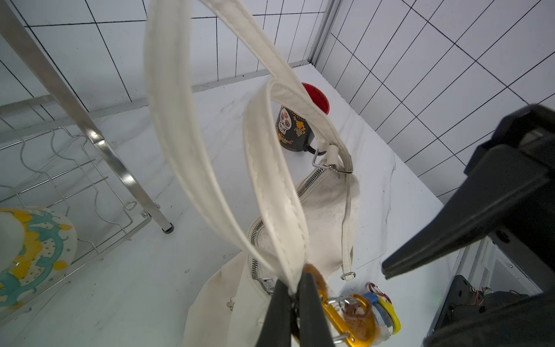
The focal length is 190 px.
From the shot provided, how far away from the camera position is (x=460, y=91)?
0.47 m

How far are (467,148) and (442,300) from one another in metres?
0.35

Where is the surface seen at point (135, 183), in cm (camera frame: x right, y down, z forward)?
(-17.1, 1.0, 21.9)

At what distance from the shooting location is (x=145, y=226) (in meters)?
0.31

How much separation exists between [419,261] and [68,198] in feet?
1.46

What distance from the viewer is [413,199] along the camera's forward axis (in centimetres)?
53.5

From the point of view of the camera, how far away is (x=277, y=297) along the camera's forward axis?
73 millimetres

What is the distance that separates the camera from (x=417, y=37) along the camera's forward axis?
484 millimetres

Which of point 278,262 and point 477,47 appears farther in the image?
point 477,47

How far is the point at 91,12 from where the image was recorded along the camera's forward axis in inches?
11.45

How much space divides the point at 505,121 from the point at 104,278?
0.43 metres

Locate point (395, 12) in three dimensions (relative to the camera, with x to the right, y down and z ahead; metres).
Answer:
(0.273, -0.384, 0.493)

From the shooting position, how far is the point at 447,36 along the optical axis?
1.473ft

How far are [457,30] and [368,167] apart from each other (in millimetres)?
340

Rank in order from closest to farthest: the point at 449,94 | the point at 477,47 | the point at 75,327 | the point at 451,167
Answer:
the point at 75,327 → the point at 477,47 → the point at 449,94 → the point at 451,167

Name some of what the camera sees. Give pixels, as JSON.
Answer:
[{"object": "strap", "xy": [267, 186]}]

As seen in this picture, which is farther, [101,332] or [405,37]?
[405,37]

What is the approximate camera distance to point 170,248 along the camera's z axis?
1.015 ft
